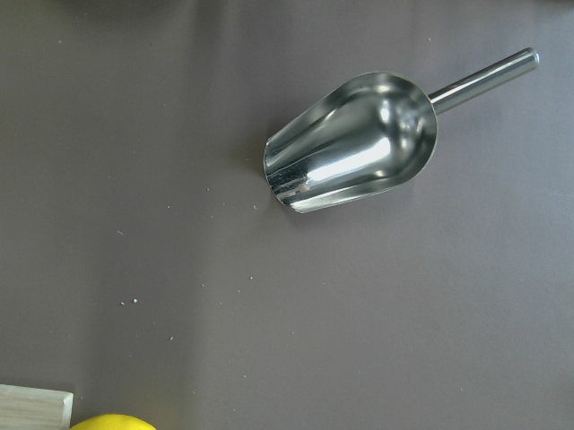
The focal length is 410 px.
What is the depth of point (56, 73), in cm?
36.1
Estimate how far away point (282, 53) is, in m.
0.376
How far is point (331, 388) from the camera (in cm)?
37.2
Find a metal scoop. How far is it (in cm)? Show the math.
Pixel: (363, 141)
Endpoints: (371, 72), (429, 159)
Span in pixels = √((429 − 371)² + (159 − 72)²) = 105 px
Actual span ≈ 8.6 cm
Distance from the camera = focal length × actual span ÷ span in pixels = 410 × 8.6 ÷ 105 = 33.6 cm
